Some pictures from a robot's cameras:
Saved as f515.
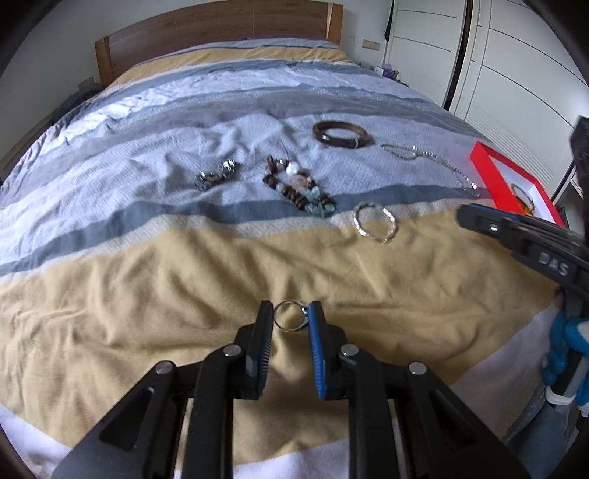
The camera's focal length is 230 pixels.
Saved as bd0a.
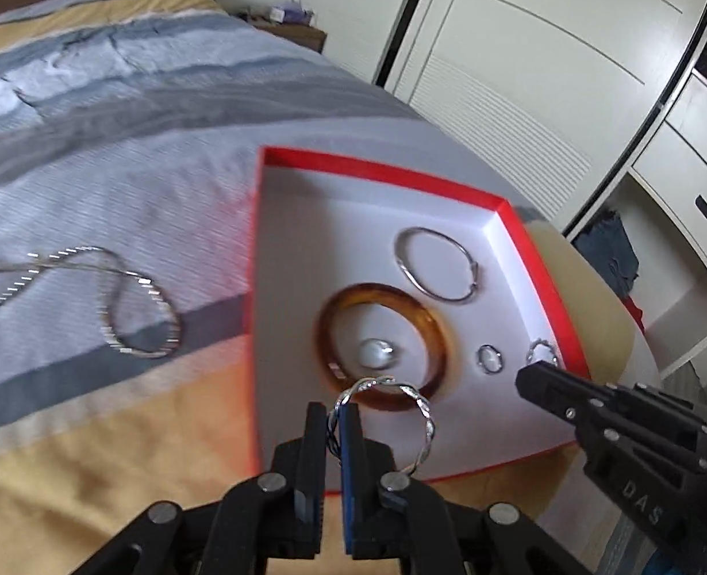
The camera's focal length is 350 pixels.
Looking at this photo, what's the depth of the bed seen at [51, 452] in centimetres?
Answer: approximately 9.8 cm
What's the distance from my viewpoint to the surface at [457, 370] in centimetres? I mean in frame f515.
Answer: approximately 10.4 cm
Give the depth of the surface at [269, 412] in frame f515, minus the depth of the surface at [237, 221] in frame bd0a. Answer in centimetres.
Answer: -12.9 cm
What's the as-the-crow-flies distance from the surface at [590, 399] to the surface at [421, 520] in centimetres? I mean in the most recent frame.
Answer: approximately 11.8 cm
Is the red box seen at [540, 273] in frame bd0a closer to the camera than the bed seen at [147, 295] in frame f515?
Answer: no
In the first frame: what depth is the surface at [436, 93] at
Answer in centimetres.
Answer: approximately 105.2 cm
